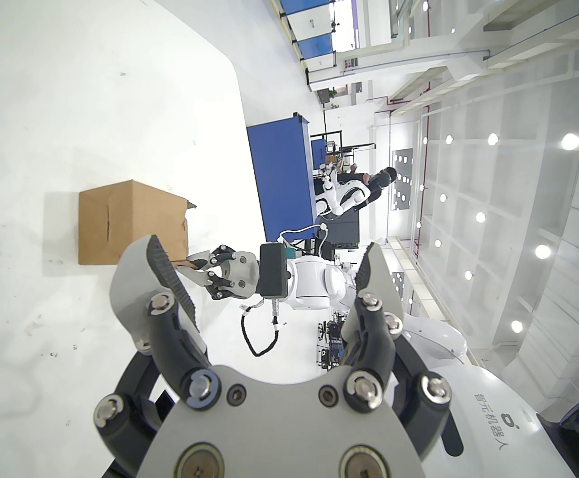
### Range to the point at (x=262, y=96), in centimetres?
298.8 centimetres.

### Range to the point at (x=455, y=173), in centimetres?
583.8 centimetres.

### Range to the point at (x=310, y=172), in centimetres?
123.3 centimetres.

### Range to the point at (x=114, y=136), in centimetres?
27.0 centimetres.

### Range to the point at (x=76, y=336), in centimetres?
21.7 centimetres.

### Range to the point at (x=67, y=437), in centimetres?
19.2 centimetres.

